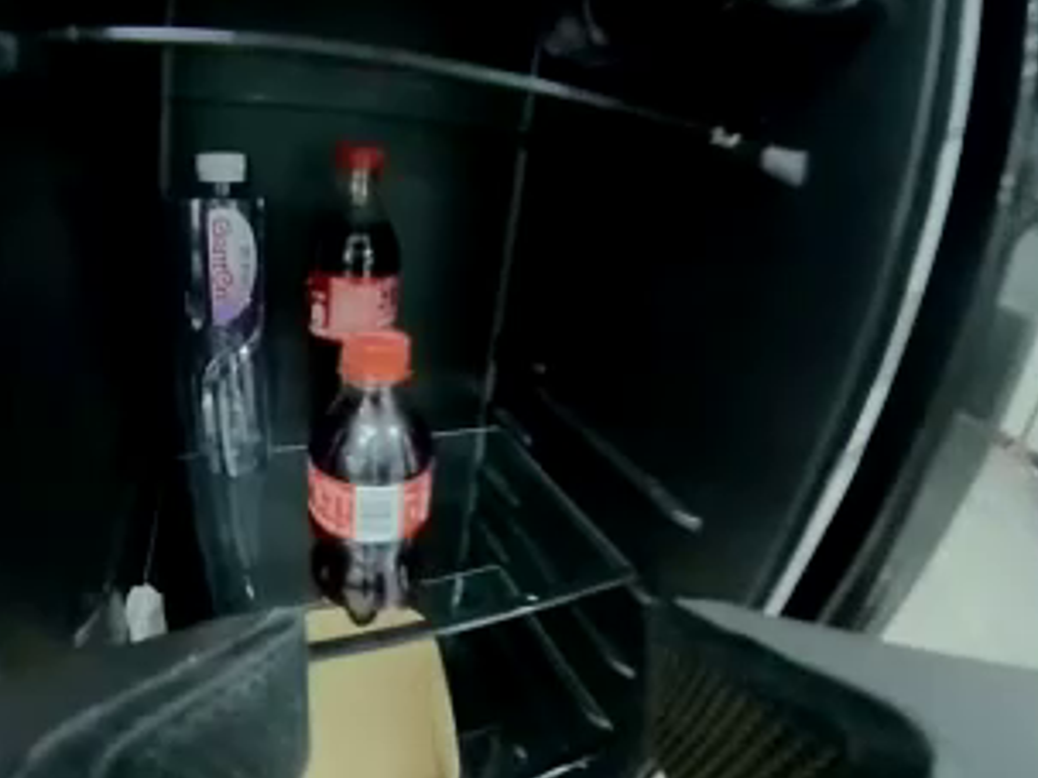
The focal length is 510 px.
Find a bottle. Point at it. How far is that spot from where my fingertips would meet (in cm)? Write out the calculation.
Where the fingertips would meet: at (520, 606), depth: about 11.0 cm
Bottle: at (368, 474), depth: about 22.3 cm
Ahead = object depth - fingertip depth = 22.3 - 11.0 = 11.3 cm
Right of the fingertips: about -6.0 cm
Down from the fingertips: about -0.6 cm
Total distance = sqrt(ahead^2 + right^2 + down^2) = sqrt(11.3^2 + (-6.0)^2 + (-0.6)^2) = 12.8 cm
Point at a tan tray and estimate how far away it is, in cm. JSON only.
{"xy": [385, 772], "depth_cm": 29.0}
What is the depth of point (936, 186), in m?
0.162
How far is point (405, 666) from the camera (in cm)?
35.5
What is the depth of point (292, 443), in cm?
42.7
